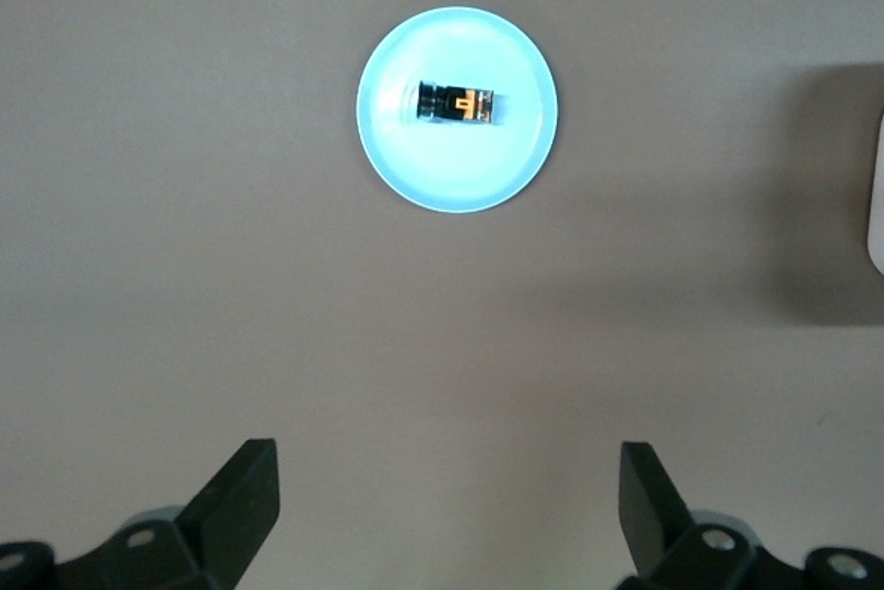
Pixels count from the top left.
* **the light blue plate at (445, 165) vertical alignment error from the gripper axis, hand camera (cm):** 11.2 up
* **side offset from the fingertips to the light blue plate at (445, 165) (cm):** 2.9 left
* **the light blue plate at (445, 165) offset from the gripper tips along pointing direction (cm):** 40.6
